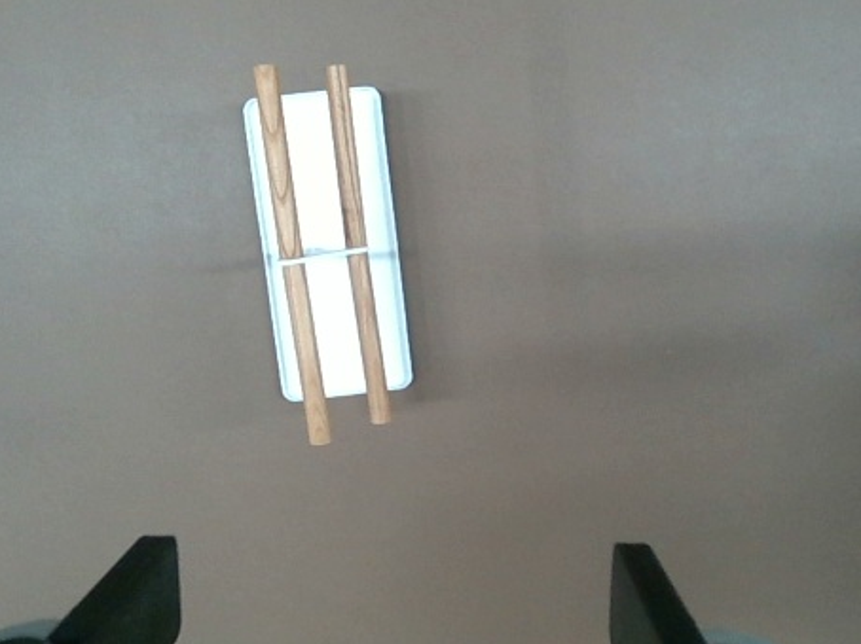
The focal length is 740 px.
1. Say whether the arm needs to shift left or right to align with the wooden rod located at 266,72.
left
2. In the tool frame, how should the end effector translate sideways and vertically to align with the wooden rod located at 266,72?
9.7 centimeters left and 17.9 centimeters up
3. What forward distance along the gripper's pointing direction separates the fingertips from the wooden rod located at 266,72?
about 29.7 centimeters
